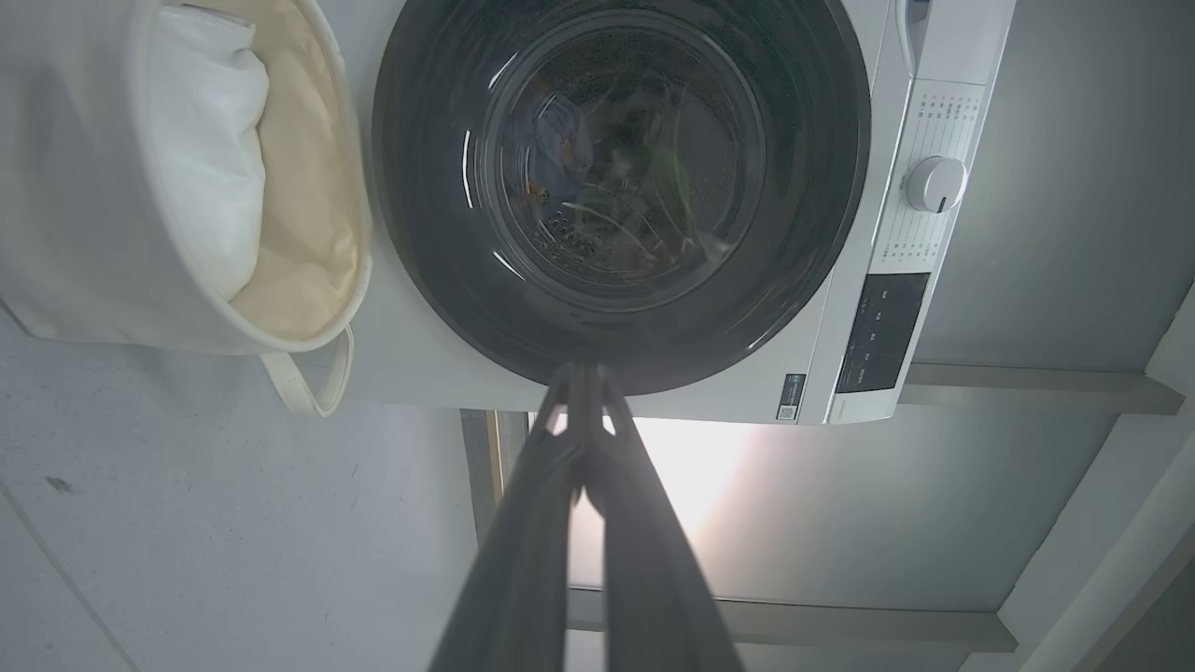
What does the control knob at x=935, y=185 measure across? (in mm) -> 57 mm
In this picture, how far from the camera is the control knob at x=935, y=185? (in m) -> 0.439 m
